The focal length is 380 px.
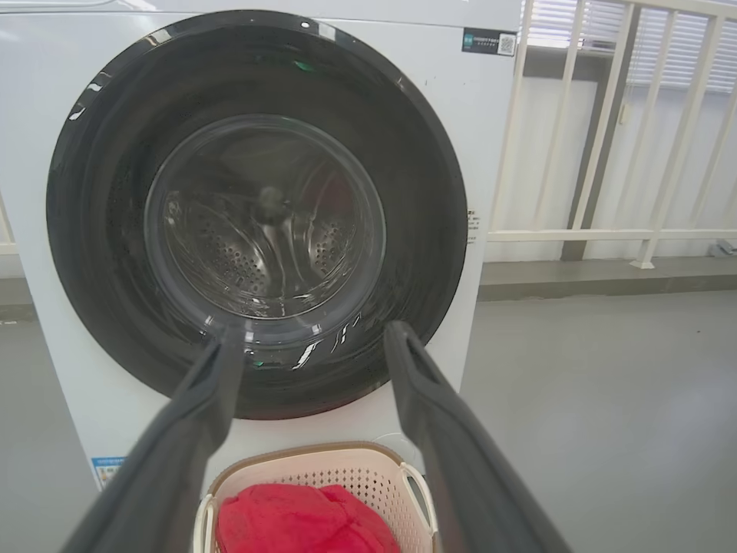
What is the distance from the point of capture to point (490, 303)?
57.87 inches

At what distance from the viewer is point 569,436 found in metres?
0.85

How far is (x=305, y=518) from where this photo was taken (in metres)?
0.45

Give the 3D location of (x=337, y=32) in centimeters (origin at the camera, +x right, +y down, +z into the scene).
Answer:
(-3.1, -24.1, 37.3)

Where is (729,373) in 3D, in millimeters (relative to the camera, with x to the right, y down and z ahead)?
(1087, 292, 1170)

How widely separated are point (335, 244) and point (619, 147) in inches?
58.58

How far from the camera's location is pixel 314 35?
364mm

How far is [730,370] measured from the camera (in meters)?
1.19

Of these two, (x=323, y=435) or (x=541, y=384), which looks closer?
(x=323, y=435)

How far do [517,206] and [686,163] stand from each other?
2.354ft

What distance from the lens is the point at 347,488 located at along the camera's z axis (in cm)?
58.9

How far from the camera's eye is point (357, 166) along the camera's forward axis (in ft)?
1.55

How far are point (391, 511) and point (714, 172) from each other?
1899 mm

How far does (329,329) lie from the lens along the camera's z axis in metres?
0.53

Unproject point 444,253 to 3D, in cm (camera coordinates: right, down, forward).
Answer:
(9.7, -2.9, 49.0)

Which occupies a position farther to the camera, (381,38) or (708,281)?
(708,281)

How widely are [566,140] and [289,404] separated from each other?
1462 millimetres

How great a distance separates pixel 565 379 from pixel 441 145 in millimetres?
880

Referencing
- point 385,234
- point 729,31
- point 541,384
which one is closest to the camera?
point 385,234

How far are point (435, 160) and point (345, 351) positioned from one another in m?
0.27

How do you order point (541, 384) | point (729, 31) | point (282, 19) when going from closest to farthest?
point (282, 19) → point (541, 384) → point (729, 31)

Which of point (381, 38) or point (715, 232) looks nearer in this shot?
point (381, 38)

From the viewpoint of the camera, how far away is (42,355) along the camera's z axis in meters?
0.83
